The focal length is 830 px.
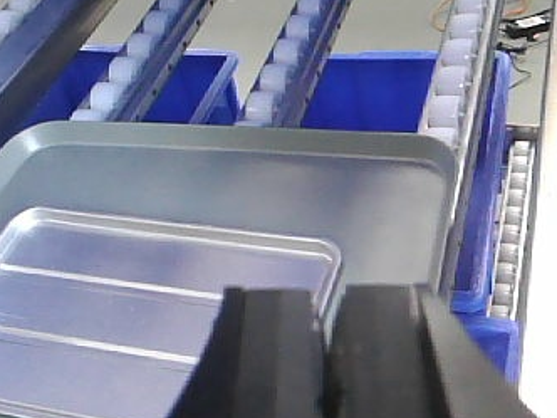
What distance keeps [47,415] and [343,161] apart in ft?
0.809

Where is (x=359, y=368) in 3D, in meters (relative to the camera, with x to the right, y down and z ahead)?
(0.010, 0.019, 0.100)

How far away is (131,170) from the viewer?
626 millimetres

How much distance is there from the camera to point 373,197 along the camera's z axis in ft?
1.813

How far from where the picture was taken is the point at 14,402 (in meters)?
0.490

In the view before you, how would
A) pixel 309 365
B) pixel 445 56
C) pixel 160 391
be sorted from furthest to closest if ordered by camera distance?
pixel 445 56 → pixel 160 391 → pixel 309 365

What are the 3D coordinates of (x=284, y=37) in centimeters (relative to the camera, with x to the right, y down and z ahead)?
(0.5, -15.4, 73.6)

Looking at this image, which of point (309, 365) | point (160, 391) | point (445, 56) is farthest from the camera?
point (445, 56)

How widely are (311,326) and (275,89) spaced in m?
0.589

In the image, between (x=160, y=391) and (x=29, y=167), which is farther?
(x=29, y=167)

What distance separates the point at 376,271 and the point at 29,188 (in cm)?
28.0

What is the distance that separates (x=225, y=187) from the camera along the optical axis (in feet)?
1.932

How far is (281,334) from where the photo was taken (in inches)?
4.12

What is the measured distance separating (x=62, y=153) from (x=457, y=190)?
0.310 meters

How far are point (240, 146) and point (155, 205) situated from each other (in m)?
0.077

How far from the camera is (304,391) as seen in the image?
0.307 ft

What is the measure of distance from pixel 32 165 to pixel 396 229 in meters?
0.298

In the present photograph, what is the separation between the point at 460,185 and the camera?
21.79 inches

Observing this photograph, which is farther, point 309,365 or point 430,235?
point 430,235

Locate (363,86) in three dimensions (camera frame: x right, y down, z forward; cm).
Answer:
(14.3, -20.7, 138.8)

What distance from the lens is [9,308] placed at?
0.544 m

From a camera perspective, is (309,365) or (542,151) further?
(542,151)

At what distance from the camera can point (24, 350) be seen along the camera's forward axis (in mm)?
517
